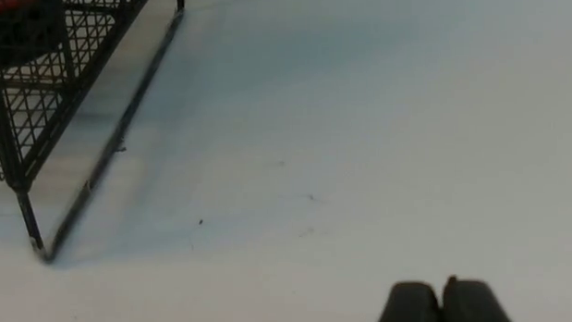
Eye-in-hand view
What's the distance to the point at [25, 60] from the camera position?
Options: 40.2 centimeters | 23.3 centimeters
40.2 centimeters
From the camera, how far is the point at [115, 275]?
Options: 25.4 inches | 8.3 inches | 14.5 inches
14.5 inches
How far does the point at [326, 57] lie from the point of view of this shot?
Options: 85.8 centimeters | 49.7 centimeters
49.7 centimeters
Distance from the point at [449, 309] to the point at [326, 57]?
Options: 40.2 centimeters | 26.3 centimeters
40.2 centimeters
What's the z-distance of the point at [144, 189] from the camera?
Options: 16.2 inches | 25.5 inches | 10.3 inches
16.2 inches
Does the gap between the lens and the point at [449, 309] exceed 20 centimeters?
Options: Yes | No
No
